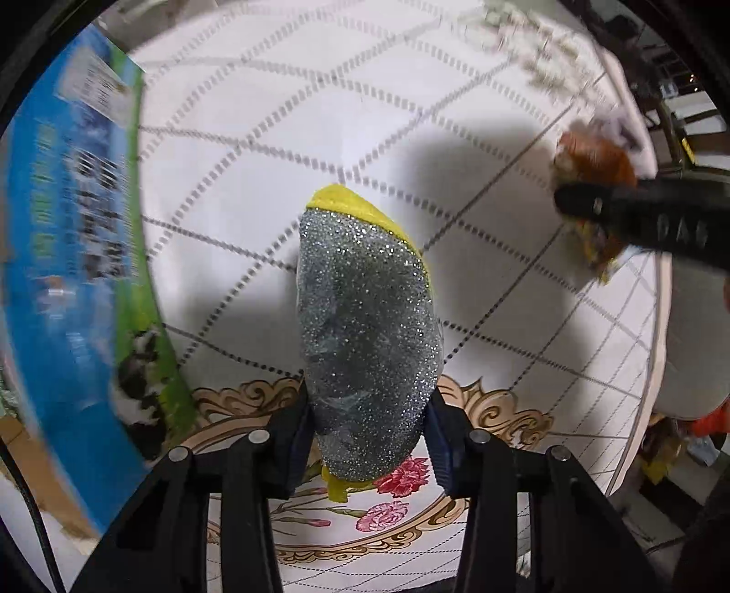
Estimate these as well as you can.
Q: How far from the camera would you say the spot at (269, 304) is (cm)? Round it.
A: 14 centimetres
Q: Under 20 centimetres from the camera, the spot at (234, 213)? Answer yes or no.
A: yes
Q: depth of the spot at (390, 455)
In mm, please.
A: 96 millimetres
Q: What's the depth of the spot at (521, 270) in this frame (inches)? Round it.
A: 6 inches
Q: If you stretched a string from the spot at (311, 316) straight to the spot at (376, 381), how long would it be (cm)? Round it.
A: 3 centimetres
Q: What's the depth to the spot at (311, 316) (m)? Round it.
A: 0.09 metres
